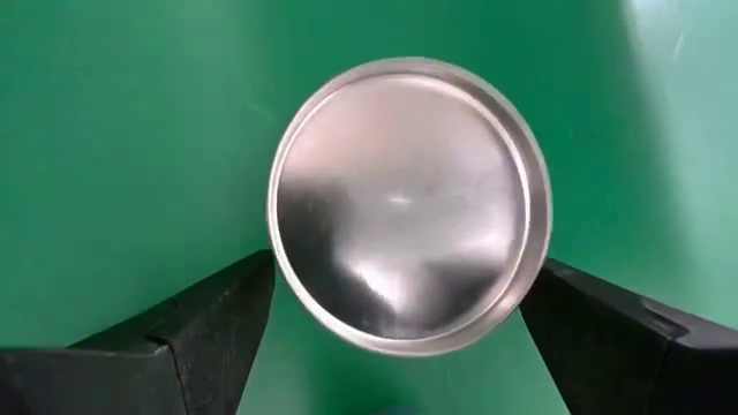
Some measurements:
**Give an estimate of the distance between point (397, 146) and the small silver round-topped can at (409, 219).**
My estimate is 1.9 centimetres.

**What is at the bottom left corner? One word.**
Gripper

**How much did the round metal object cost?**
Can't tell from the photo.

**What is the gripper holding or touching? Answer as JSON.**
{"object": "round silver metal object"}

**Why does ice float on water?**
Ice is less dense than liquid water.

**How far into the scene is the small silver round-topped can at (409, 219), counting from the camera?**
I'd say 9.6 centimetres.

